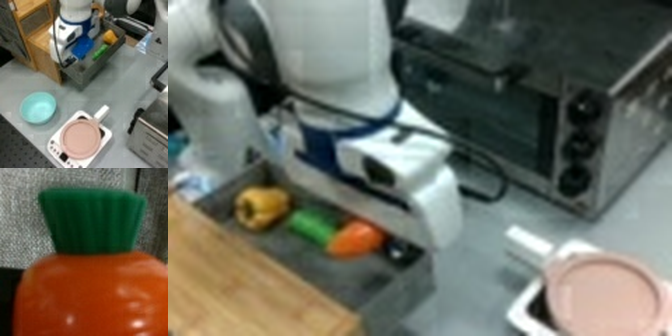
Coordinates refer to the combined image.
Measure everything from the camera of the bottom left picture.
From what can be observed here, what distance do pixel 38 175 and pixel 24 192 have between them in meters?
0.013

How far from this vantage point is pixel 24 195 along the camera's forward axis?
12.5 centimetres

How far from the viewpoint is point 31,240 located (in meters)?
0.136

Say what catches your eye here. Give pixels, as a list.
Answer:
- carrot (87, 297)

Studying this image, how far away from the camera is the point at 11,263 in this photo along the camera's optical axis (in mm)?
140

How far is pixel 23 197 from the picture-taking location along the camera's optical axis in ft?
0.412

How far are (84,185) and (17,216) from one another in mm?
45

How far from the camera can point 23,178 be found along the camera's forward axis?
122mm

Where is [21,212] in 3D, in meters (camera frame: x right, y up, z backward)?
(-0.042, 0.028, -0.129)

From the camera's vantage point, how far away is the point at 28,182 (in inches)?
4.83

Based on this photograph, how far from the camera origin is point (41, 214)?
13.1cm

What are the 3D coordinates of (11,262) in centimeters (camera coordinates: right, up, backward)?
(-5.2, -0.2, -14.0)

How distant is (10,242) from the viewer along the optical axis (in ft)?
0.443
